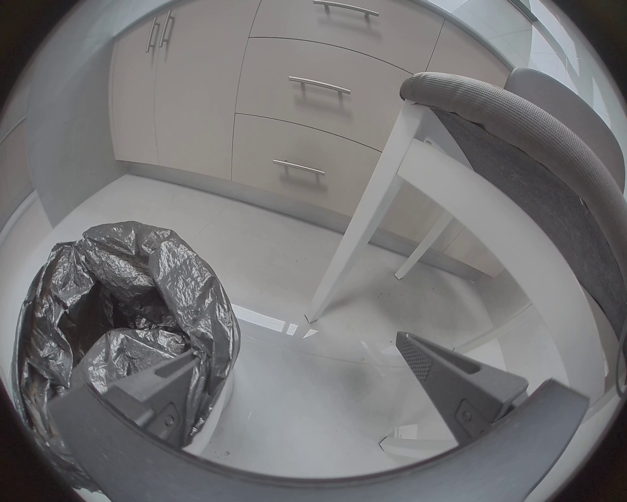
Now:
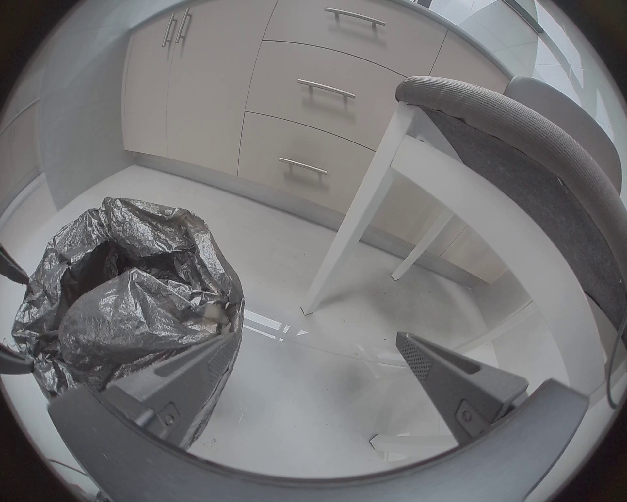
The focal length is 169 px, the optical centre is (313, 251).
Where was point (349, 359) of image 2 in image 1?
[356, 364]
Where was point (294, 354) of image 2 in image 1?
[301, 363]
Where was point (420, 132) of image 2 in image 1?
[428, 134]
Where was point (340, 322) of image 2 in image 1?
[345, 327]
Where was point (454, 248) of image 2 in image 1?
[457, 244]
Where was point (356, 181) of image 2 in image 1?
[355, 181]
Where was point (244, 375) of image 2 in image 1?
[252, 388]
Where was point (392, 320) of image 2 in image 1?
[397, 321]
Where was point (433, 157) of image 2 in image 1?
[446, 165]
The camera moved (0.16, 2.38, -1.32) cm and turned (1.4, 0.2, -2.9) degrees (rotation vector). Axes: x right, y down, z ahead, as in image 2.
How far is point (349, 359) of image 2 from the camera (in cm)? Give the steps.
In image 1: (356, 364)
Lens distortion: too large to triangulate
Depth: about 33.8 cm
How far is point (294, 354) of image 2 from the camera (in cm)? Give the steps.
In image 1: (301, 363)
Lens distortion: too large to triangulate
Depth: about 31.5 cm
